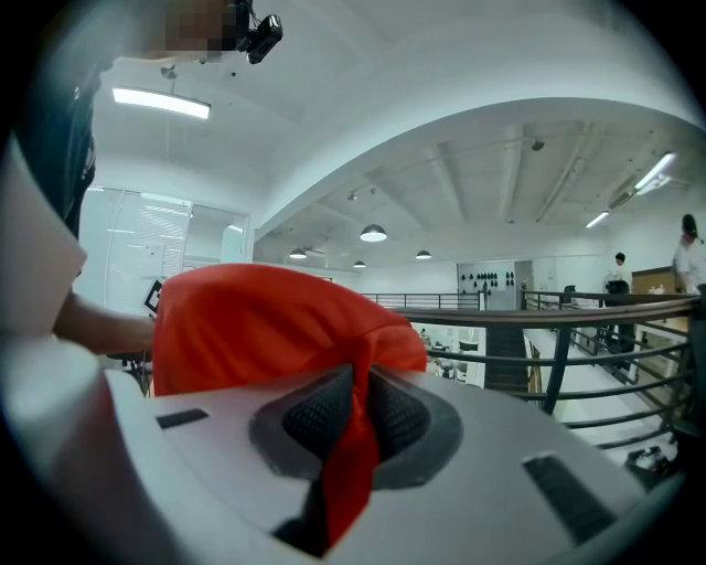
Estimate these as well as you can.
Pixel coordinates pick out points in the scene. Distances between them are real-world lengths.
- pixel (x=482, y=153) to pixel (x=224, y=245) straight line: 17.0ft.
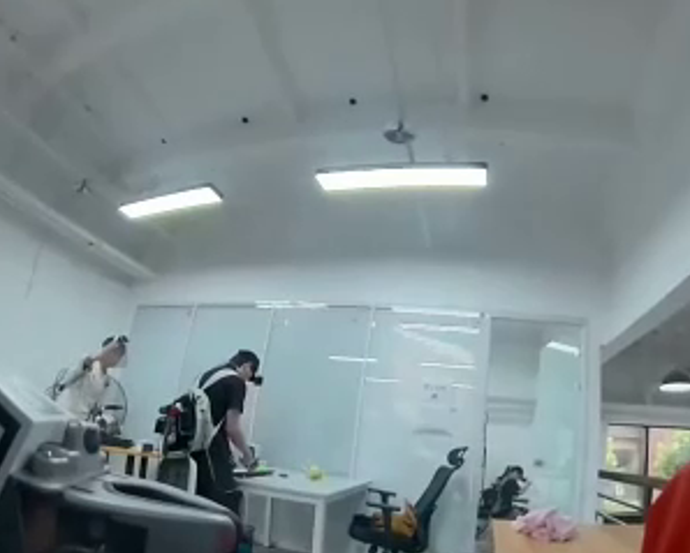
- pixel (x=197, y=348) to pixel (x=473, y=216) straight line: 11.3ft.
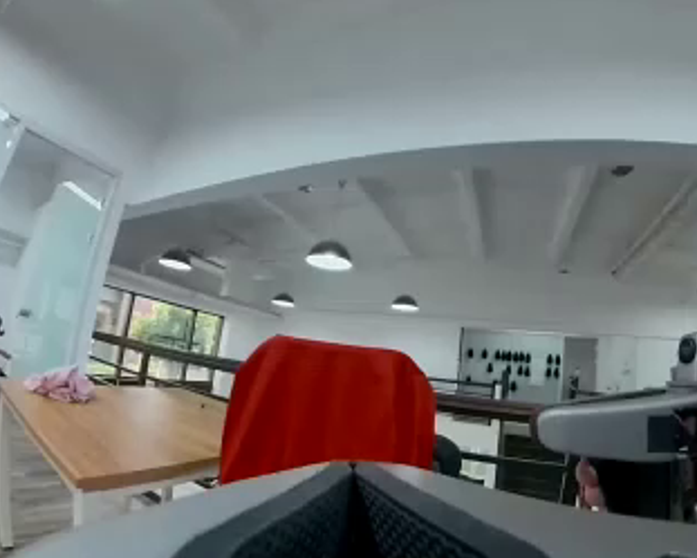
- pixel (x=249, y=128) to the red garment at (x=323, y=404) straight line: 7.8ft.
